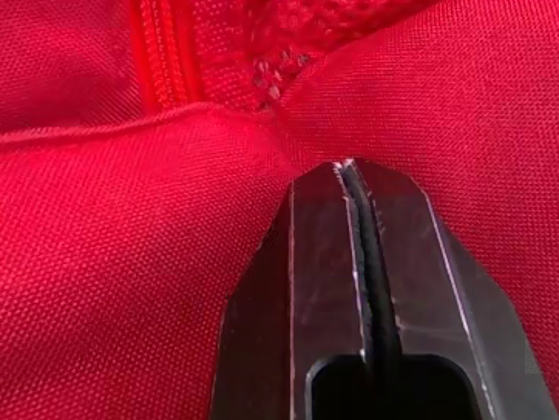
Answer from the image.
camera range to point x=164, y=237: 82 millimetres.
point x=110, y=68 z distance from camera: 93 millimetres.
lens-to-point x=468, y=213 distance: 88 millimetres.
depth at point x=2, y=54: 86 millimetres.
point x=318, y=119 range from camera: 100 millimetres.
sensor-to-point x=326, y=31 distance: 101 millimetres.
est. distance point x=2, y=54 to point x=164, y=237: 37 millimetres.
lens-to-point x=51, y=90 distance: 90 millimetres.
